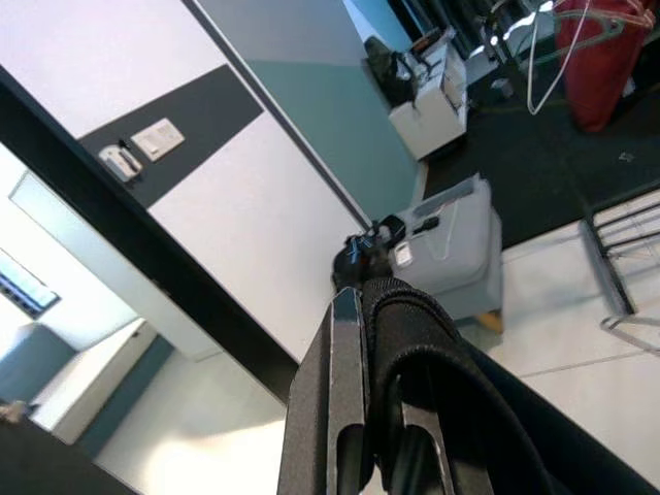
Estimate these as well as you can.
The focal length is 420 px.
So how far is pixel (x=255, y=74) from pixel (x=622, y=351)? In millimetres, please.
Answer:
1380
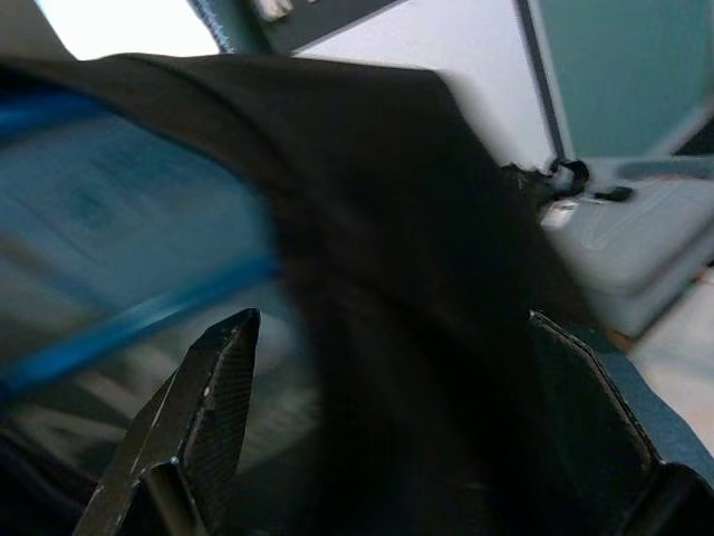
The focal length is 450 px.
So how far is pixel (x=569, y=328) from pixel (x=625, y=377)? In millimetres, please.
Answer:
16
